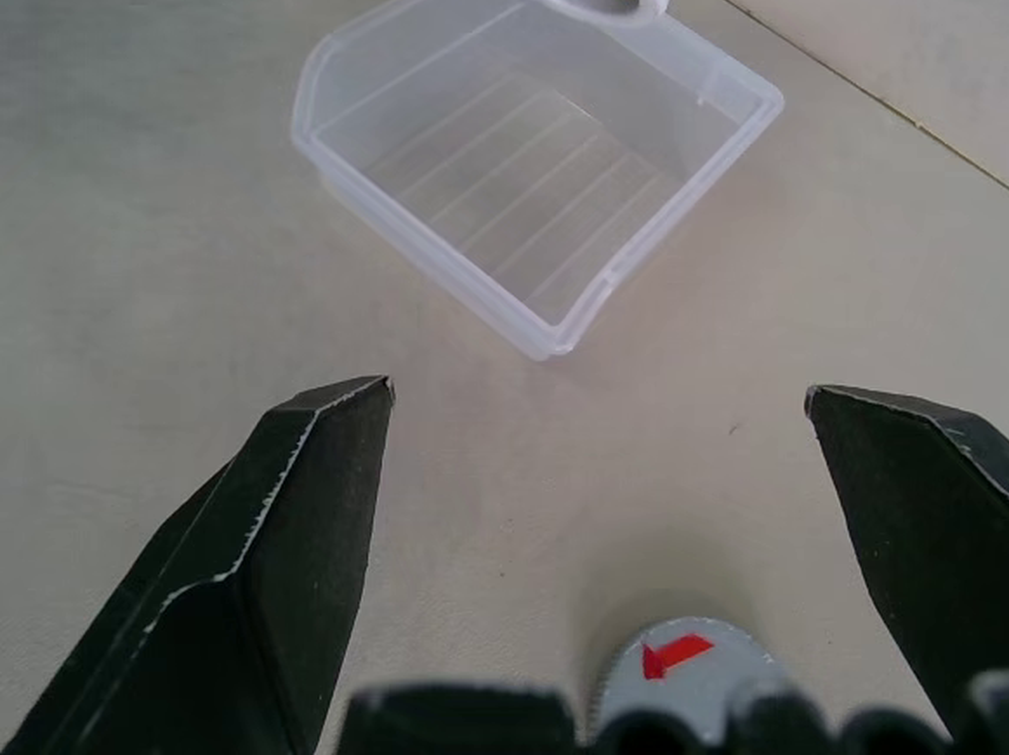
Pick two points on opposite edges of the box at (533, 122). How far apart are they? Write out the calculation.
Physical size ≈ 11.3 cm
Edges: (394, 1), (662, 235)
Apparent size = √((662 − 394)² + (235 − 1)²) = 356 px
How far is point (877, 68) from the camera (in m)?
0.332
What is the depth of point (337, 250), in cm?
22.2
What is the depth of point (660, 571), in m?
0.191
